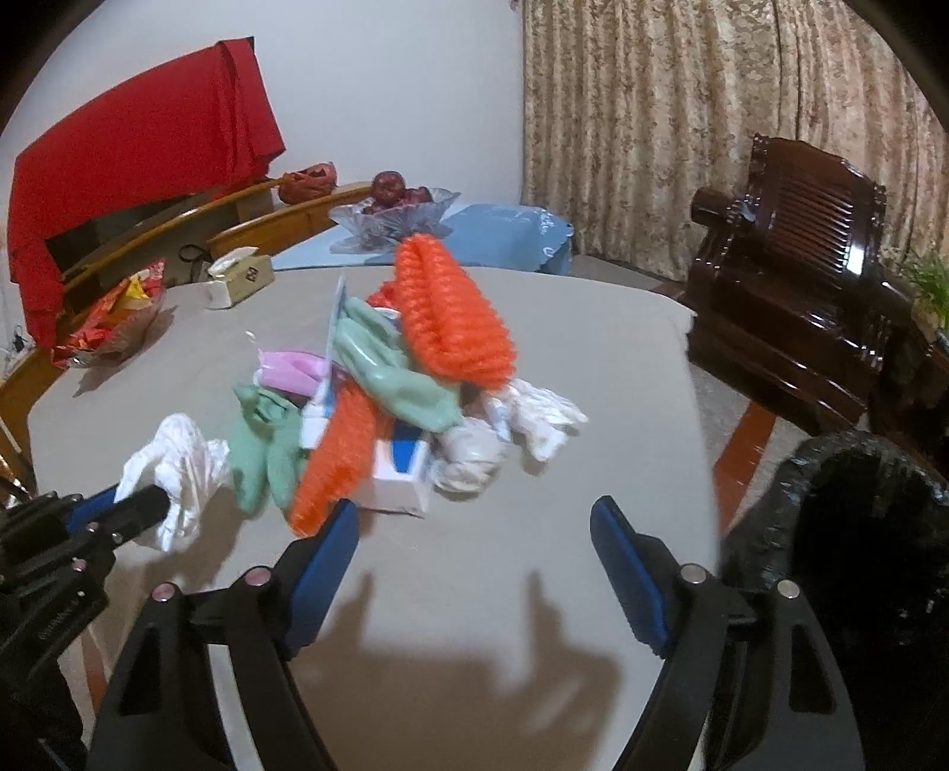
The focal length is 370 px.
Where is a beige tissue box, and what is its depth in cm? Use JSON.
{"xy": [242, 271], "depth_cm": 50.7}
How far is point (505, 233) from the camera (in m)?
0.69
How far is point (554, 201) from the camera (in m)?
2.14
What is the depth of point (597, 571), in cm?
17.2
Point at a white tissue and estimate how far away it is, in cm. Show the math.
Pixel: (473, 448)
Edges: (462, 493), (477, 417)
Apparent size = sqrt((477 - 462)^2 + (493 - 417)^2) = 77 px
Physical size: about 4.5 cm
Distance = focal length * physical size / apparent size = 370 * 4.5 / 77 = 21.6 cm
